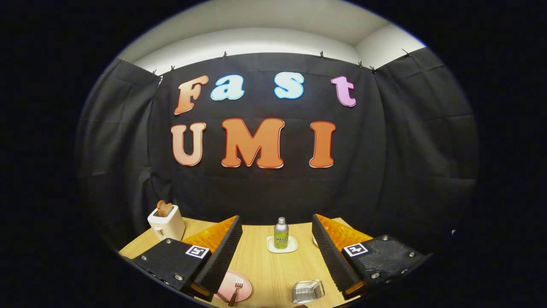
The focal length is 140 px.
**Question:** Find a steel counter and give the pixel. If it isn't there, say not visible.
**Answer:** not visible

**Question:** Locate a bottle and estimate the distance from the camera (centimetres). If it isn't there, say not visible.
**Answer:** (280, 233), 46cm

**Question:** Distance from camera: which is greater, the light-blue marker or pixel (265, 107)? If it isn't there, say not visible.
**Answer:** not visible

